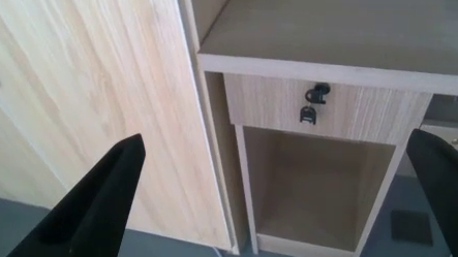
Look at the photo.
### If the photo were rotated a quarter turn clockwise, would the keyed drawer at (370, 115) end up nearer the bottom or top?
bottom

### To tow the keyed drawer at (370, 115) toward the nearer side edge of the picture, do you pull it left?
no

